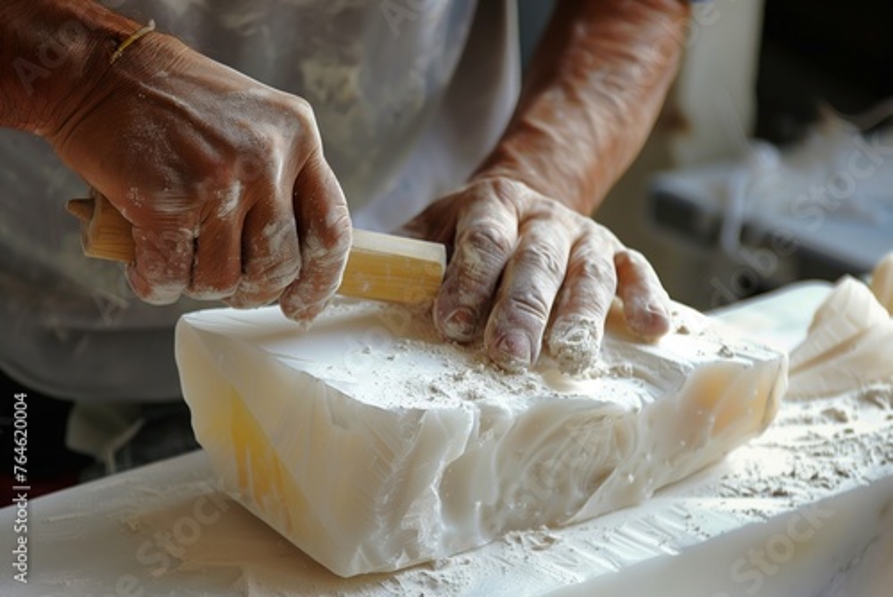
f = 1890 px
Distance of the wooden tool handle from the lens, in cm? No need to be exact. Answer: 80 centimeters
Tell me the distance from the camera to the white stone block. (Unit: cm) No need to be exact. Answer: 76 centimeters
Point [131, 127] is how far from the camera, in cm? No need to be exact. Answer: 72 centimeters
Estimate the true distance between the white stone block seen at [450, 429] and the wooden tool handle seen at [361, 272]. (Unit: cm) No need to be exact. Answer: 9 centimeters
Camera distance of point [134, 45], in cm? No need to be exact. Answer: 74 centimeters
